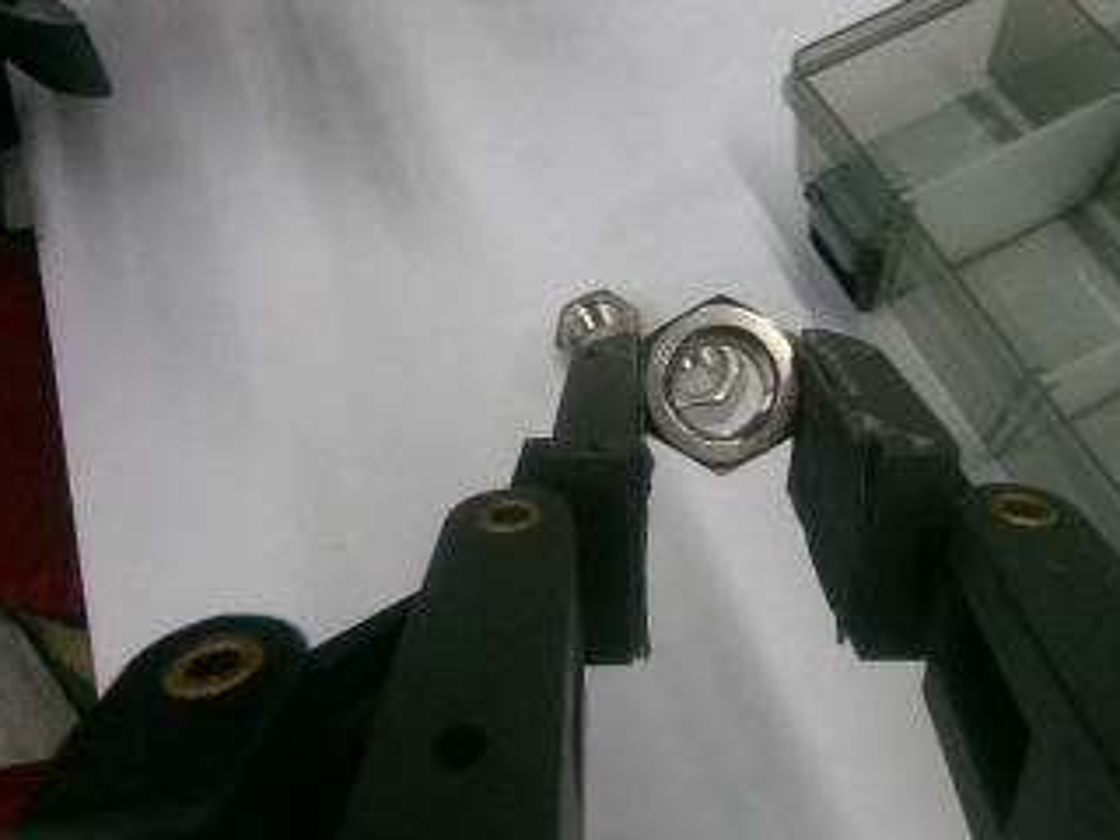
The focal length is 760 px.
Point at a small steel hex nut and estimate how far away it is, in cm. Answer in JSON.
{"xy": [722, 323], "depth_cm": 9.6}
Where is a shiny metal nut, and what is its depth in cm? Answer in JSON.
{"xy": [600, 316], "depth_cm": 19.7}
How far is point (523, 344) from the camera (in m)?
0.210
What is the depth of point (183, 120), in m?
0.269
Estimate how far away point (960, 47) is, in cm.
20.0
